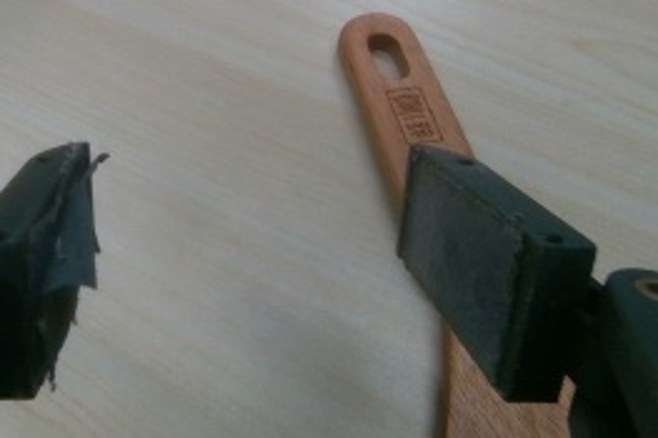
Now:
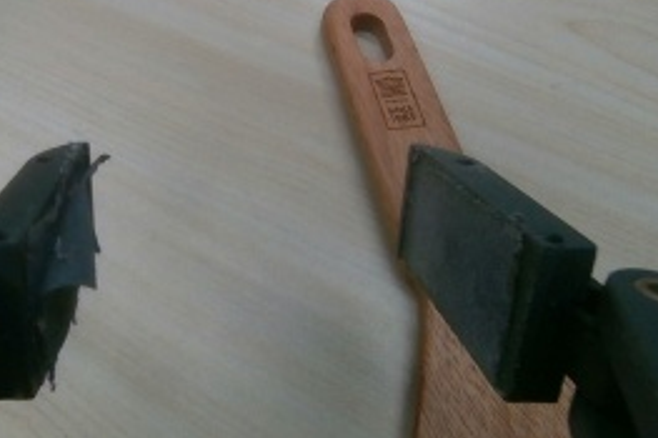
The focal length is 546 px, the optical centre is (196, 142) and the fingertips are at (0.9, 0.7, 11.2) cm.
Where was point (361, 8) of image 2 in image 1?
[376, 28]
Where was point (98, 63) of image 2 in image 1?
[124, 82]
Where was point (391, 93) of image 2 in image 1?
[408, 110]
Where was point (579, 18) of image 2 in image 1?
[586, 38]
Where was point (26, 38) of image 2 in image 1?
[53, 58]
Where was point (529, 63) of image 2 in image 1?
[539, 81]
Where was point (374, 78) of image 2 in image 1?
[391, 96]
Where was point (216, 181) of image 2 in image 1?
[240, 194]
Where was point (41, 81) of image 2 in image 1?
[68, 98]
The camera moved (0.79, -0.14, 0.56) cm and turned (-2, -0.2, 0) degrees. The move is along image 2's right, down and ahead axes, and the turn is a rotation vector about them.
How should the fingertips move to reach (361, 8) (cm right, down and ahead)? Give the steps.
In image 1: (376, 28)
Lens distortion: small
With the camera's turn undone = (376, 28) rotated by (2, 0.2, 0) degrees = (380, 8)
Parallax in x = 380 - 361 = 19 px
Pixels from centre = 380 - 196 = 184 px
Depth = (focal length × move right - pixels from centre × move ahead) / parallax = (546 × 0.79 - 184 × 0.56) / 19 = (431.34 - 103.04) / 19 = 328.3 / 19 = 17.3 cm
Right of the camera = (x - centre x) × depth / focal length = (361 - 196) × 17.3 / 546 = 5.2 cm
Down from the camera = (y - centre y) × depth / focal length = (8 - 142) × 17.3 / 546 = -4.2 cm
From the fingertips = (right, down, depth) - fingertips = (5.2, -4.2, 17.3) - (0.9, 0.7, 11.2) = (4.3, -4.9, 6.1) cm
Would the fingertips close on that exact spot? no
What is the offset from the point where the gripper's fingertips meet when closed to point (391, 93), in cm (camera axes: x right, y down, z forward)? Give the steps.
In image 1: (408, 110)
Lens distortion: small
With the camera's turn undone = (408, 110) rotated by (2, 0.2, 0) degrees = (411, 91)
Parallax in x = 411 - 391 = 20 px
Pixels from centre = 411 - 196 = 215 px
Depth = (focal length × move right - pixels from centre × move ahead) / parallax = (546 × 0.79 - 215 × 0.56) / 20 = (431.34 - 120.4) / 20 = 310.94 / 20 = 15.5 cm
Right of the camera = (x - centre x) × depth / focal length = (391 - 196) × 15.5 / 546 = 5.5 cm
Down from the camera = (y - centre y) × depth / focal length = (93 - 142) × 15.5 / 546 = -1.4 cm
From the fingertips = (right, down, depth) - fingertips = (5.5, -1.4, 15.5) - (0.9, 0.7, 11.2) = (4.6, -2.1, 4.3) cm
Would the fingertips close on that exact spot? no
